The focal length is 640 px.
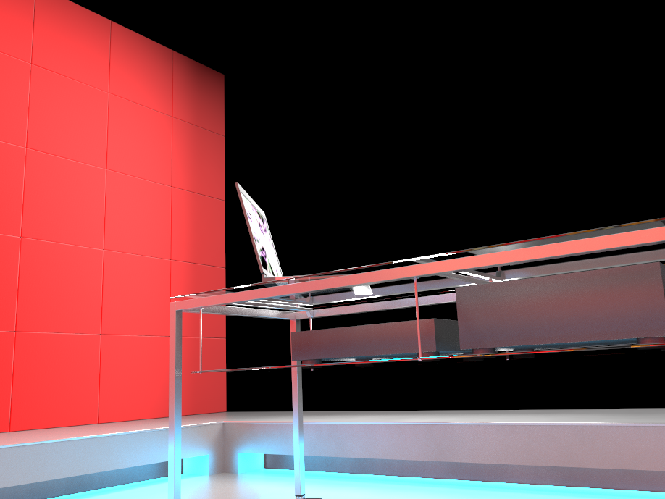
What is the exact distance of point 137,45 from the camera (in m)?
4.26

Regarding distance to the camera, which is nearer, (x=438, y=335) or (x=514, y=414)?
(x=438, y=335)

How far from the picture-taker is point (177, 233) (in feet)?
14.1

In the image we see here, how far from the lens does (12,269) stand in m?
3.37

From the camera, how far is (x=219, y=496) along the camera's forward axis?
8.51 feet

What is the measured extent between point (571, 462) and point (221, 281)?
9.36 feet

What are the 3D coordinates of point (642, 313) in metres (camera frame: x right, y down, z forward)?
(0.60, 0.12, 1.23)

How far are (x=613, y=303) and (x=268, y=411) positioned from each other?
10.6 feet

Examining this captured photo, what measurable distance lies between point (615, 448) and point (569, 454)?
0.52 ft

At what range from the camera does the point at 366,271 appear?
1.50 m

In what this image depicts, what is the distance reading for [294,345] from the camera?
173cm

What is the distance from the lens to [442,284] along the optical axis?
5.82 ft

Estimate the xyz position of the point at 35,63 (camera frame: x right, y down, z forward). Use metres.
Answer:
(-1.68, -1.05, 3.65)

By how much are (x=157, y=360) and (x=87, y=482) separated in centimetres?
119

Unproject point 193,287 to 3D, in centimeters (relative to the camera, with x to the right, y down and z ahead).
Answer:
(-94, 25, 435)

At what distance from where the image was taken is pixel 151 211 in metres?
4.16

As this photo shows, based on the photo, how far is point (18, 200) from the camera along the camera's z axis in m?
3.45

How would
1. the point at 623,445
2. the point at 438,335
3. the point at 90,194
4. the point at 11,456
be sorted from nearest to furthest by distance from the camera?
the point at 438,335 < the point at 623,445 < the point at 11,456 < the point at 90,194

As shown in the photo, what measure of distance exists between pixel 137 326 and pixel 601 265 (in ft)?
10.0

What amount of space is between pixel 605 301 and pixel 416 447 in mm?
1562

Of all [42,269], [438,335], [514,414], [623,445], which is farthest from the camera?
[42,269]

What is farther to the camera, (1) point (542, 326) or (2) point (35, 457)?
(2) point (35, 457)

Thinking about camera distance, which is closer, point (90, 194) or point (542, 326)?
point (542, 326)
